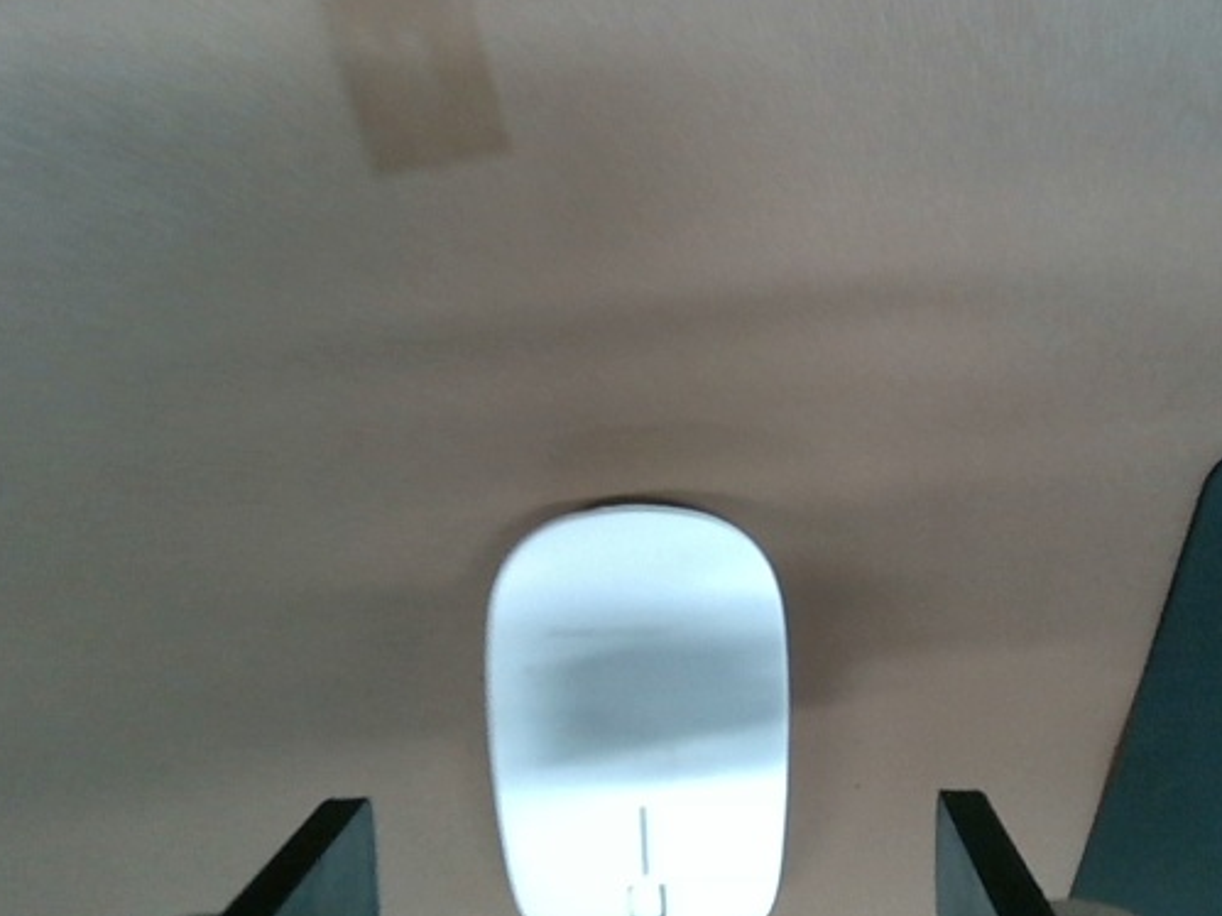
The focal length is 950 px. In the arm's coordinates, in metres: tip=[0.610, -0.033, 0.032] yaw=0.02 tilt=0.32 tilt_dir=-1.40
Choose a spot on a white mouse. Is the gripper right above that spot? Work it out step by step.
White mouse: at (640, 645)
Where the gripper would land: (661, 710)
Gap right in the image ≈ -0.003 m
Gap up in the image ≈ 0.015 m
Image right, in the arm's axes = (cos(yaw), sin(yaw)) = (cos(0.02), sin(0.02)) = (1.000, 0.020)
Image up, in the arm's axes = (-sin(yaw), cos(yaw)) = (-0.020, 1.000)
Move = gap right * image right + gap up * image up = -0.003 * (1.000, 0.020) + 0.015 * (-0.020, 1.000) = (-0.003, 0.015) m
Goal = tip + move = (0.610, -0.033) + (-0.003, 0.015) = (0.607, -0.018) m
Distance to move = sqrt((-0.003)^2 + 0.015^2) = 0.015 m
Lined up (within 0.02 m)? 0.015 < 0.02, so yes
